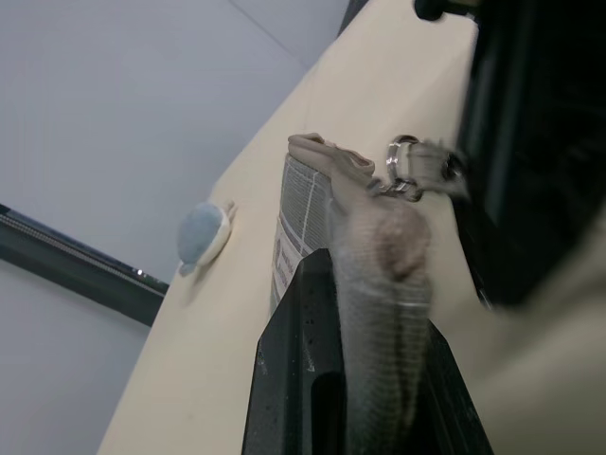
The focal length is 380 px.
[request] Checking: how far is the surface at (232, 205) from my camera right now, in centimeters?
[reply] 58.9 cm or so.
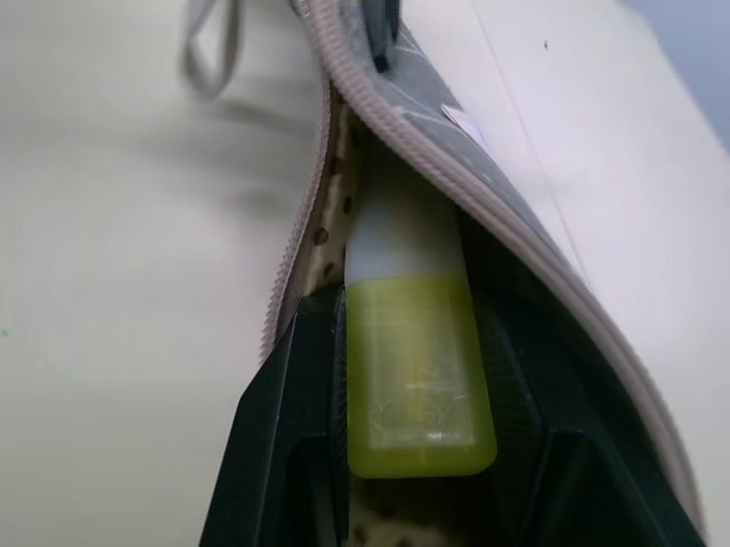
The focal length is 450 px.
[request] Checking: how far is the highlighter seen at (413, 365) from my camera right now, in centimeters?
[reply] 7.6 cm or so.
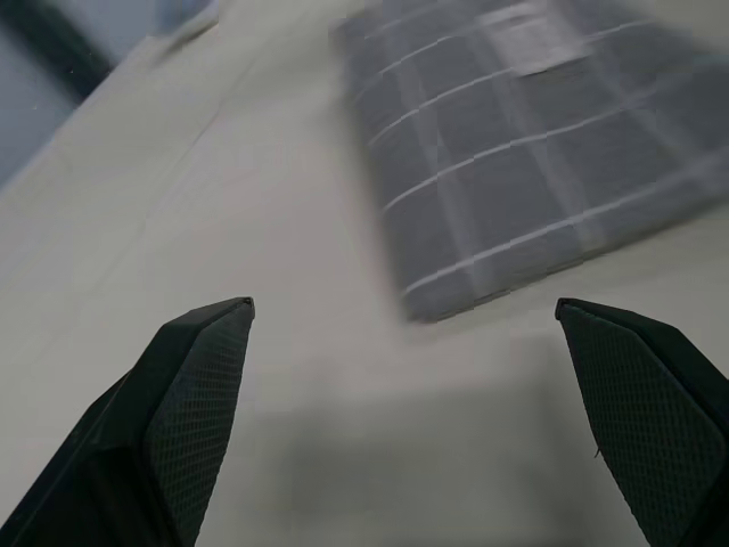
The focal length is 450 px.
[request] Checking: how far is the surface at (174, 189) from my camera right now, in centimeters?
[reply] 32.3 cm or so.
